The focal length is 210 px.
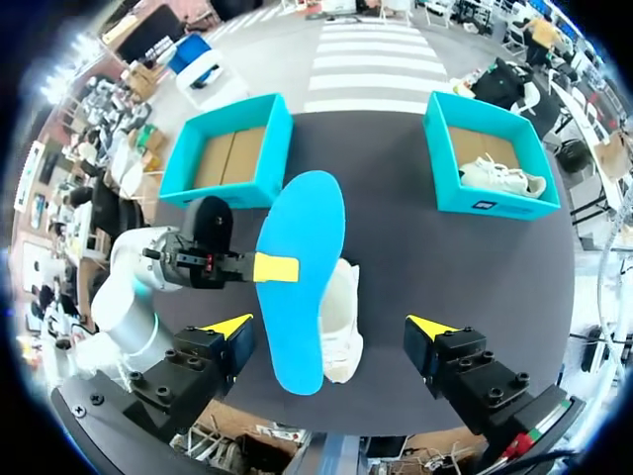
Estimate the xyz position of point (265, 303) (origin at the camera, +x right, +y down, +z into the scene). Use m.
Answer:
(-0.065, 0.060, 0.196)

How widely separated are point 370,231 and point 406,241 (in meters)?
0.090

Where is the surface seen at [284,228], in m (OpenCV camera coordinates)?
(-0.046, -0.016, 0.206)

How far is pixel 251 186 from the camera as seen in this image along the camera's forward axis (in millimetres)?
403

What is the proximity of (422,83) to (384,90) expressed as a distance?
1.476 ft

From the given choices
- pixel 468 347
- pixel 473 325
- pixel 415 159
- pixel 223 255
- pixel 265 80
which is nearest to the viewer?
pixel 468 347

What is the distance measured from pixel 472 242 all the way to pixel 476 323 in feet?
0.687

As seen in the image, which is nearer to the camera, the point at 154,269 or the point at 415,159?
the point at 154,269

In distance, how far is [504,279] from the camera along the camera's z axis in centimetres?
41.3

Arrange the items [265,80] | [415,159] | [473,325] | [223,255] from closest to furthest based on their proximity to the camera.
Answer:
[223,255] < [473,325] < [415,159] < [265,80]

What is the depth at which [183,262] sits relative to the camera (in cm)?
16.1

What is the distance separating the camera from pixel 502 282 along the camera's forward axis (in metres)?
0.413

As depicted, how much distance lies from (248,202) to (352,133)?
0.350 m

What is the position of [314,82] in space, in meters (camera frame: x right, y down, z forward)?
(-0.158, -1.557, 1.573)

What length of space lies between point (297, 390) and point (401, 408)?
15.78 inches

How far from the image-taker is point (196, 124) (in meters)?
0.522

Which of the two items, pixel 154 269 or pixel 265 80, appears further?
pixel 265 80

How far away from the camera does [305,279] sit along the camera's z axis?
19.1 centimetres

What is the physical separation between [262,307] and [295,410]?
18.45 inches

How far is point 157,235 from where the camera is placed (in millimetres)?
209

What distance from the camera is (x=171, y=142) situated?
175.6 centimetres

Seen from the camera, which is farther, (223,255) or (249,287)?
(249,287)

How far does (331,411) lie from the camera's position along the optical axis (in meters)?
0.426
